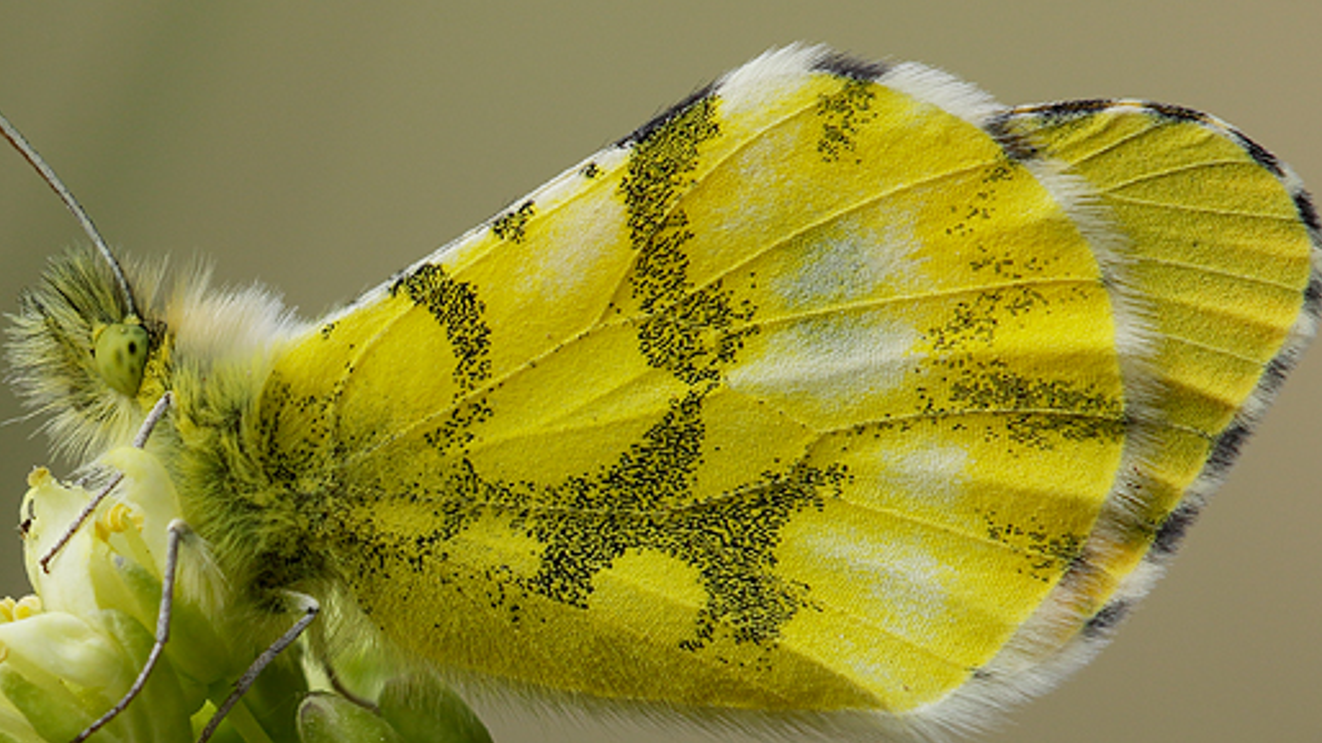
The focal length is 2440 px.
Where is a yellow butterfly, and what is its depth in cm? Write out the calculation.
Position in the image: (742, 402)
Opposite edges: (63, 443), (1307, 330)
Apparent span = √((1307 - 63)² + (443 - 330)²) = 1249 px
Physical span ≈ 2.4 cm
Distance from the camera = focal length · physical span / apparent span = 2440 · 2.4 / 1249 = 4.7 cm
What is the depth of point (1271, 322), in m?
0.048
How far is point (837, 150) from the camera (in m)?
0.048
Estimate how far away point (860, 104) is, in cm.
4.8
